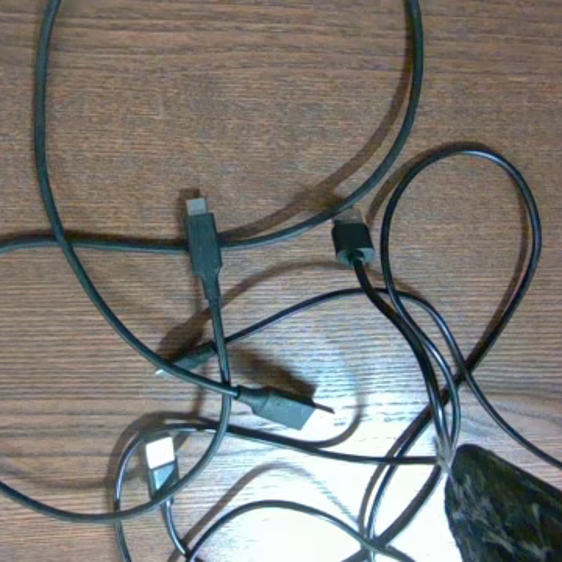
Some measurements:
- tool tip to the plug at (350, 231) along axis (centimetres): 12.4
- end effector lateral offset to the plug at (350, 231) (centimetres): right by 5.6
